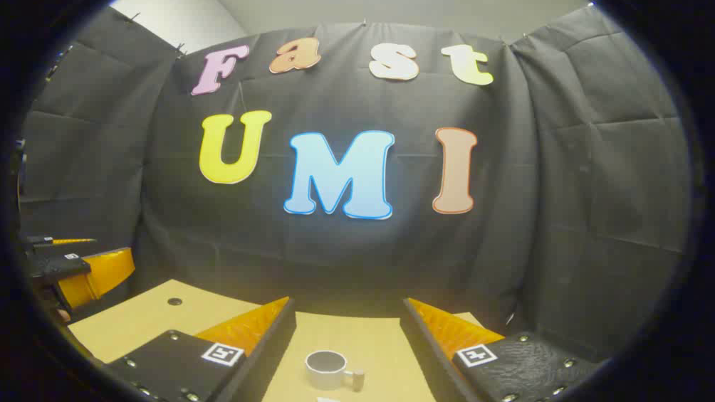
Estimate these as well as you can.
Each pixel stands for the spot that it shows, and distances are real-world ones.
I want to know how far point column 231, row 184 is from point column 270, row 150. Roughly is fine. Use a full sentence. The segment joining point column 231, row 184 and point column 270, row 150 has a length of 21 cm.
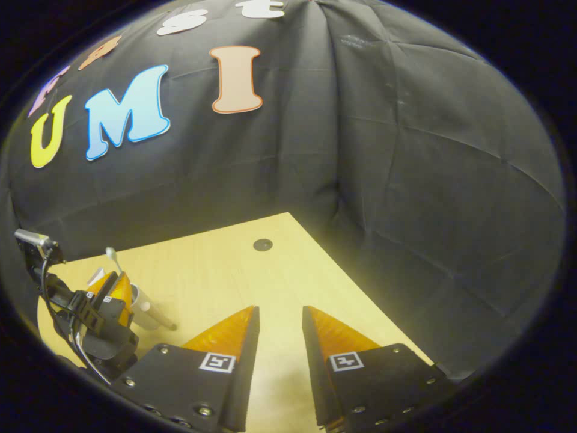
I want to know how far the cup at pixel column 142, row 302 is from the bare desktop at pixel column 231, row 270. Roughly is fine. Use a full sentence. The segment joining the cup at pixel column 142, row 302 and the bare desktop at pixel column 231, row 270 has a length of 25 cm.
